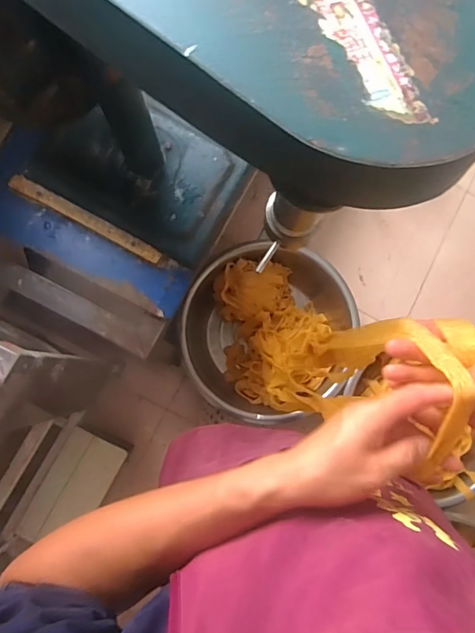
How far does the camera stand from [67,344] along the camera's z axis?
4.350ft

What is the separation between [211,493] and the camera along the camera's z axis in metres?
0.340

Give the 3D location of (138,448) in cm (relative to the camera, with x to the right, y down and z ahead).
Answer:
(-31.4, 42.5, 143.0)

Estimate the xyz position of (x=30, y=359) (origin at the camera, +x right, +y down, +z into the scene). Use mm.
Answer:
(-352, 76, 789)

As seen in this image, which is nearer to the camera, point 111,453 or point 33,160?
point 33,160

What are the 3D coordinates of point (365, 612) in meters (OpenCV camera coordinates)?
(0.066, 0.154, 0.218)

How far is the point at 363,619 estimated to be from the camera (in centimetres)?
21.3

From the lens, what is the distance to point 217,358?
144.1 centimetres

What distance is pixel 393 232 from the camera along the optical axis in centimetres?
154.1

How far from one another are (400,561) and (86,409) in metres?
1.244

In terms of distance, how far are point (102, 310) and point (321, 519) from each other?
2.455ft

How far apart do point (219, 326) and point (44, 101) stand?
0.916m

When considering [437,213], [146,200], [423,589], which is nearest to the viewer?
[423,589]

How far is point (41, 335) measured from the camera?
1.273m

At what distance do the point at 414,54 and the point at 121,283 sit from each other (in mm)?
736

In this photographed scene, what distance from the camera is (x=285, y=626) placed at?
9.21 inches

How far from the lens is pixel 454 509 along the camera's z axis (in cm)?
128.6

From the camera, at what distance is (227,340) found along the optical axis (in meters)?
1.466

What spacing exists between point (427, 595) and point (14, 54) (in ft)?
2.161

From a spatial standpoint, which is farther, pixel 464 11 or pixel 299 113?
pixel 464 11

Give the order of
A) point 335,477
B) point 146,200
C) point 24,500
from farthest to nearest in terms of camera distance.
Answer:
point 24,500 → point 146,200 → point 335,477

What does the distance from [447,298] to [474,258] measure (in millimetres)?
181

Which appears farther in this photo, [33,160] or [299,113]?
[33,160]
